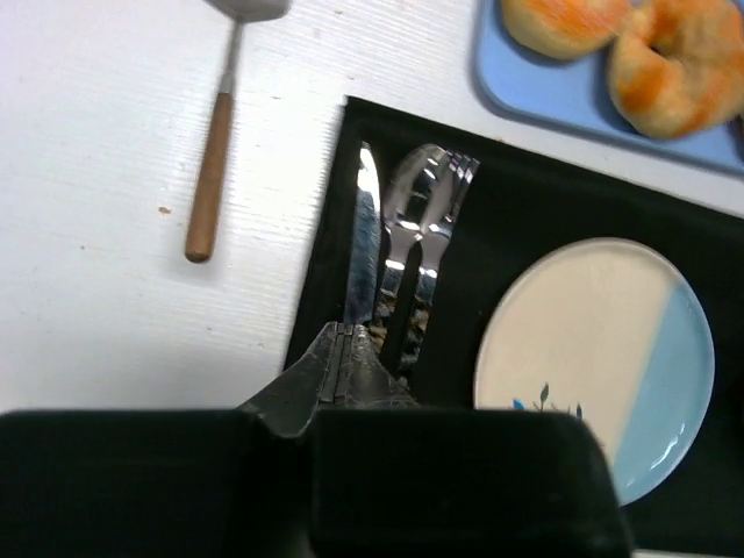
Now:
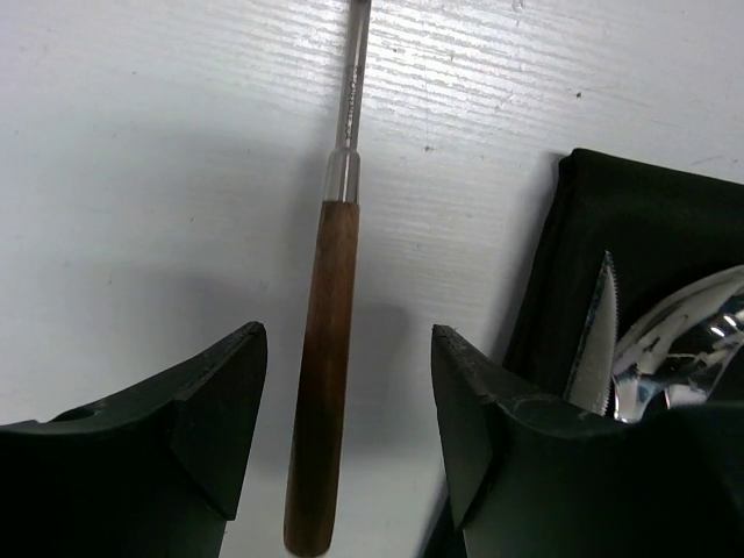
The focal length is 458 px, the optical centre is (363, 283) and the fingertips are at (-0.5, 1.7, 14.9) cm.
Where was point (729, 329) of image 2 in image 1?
[434, 173]
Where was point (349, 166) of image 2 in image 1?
[230, 81]
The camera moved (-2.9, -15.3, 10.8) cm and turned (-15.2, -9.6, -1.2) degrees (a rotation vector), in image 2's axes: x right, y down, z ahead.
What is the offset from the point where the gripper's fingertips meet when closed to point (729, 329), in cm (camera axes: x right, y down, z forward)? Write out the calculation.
Match in image 1: (434, 173)
Lens distortion: small
Without the rotation = (434, 173) rotated by (15.2, 9.6, 1.2) degrees = (533, 26)
Disparity in y = 26 - 329 = -303 px
Pixels from centre = 26 - 283 = -257 px
Depth = (focal length * move down - pixels from centre * move ahead) / disparity = (458 * (-15.3) - (-257) * 10.8) / (-303) = (-7007.4 - (-2775.6)) / (-303) = -4231.8 / (-303) = 14.0 cm
Right of the camera ~ 11.4 cm
Down from the camera ~ 1.4 cm
From the fingertips = (right, down, depth) - fingertips = (11.4, 1.4, 14.0) - (-0.5, 1.7, 14.9) = (11.9, -0.3, -0.9) cm
Between the fingers? no
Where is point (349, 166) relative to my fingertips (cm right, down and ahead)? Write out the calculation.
Match in image 1: (230, 81)
Lens distortion: small
Without the rotation = (230, 81) rotated by (15.2, 9.6, 1.2) degrees = (301, -79)
Disparity in y = -79 - 166 = -245 px
Pixels from centre = -79 - 283 = -362 px
Depth = (focal length * move down - pixels from centre * move ahead) / disparity = (458 * (-15.3) - (-362) * 10.8) / (-245) = (-7007.4 - (-3909.6)) / (-245) = -3097.8 / (-245) = 12.6 cm
Right of the camera = (x - centre x) * depth / focal length = (349 - 363) * 12.6 / 458 = -0.4 cm
Down from the camera = (y - centre y) * depth / focal length = (166 - 283) * 12.6 / 458 = -3.2 cm
From the fingertips = (right, down, depth) - fingertips = (-0.4, -3.2, 12.6) - (-0.5, 1.7, 14.9) = (0.1, -4.9, -2.3) cm
Between the fingers? no
